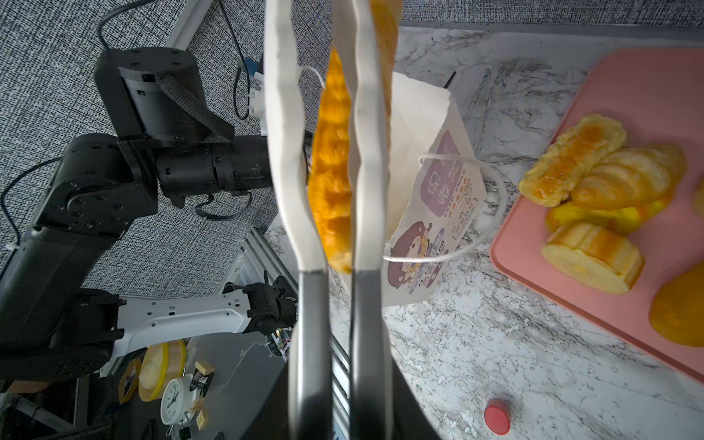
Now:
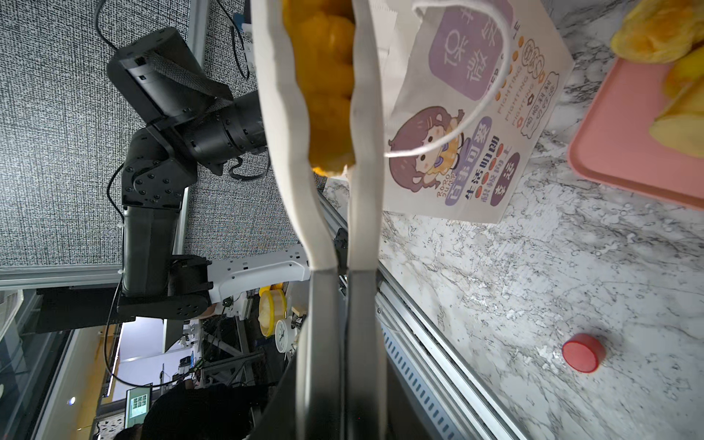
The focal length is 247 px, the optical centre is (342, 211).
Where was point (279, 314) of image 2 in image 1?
[173, 371]
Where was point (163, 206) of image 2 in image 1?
moved
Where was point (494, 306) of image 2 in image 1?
[428, 372]
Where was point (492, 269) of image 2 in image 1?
[429, 336]
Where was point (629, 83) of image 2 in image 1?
[525, 213]
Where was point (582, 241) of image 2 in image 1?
[496, 320]
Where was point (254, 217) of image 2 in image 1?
[175, 247]
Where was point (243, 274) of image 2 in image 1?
[167, 322]
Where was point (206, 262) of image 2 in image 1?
[118, 302]
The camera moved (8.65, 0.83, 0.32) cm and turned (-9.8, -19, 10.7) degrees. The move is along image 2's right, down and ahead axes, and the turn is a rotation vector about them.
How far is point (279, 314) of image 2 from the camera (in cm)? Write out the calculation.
In image 1: (173, 371)
Lens distortion: small, but non-square pixels can throw off triangulation
Depth by eye ~ 92.8 cm
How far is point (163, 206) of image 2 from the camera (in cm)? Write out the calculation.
In image 1: it moved, so can't triangulate
Depth by eye ~ 29.0 cm
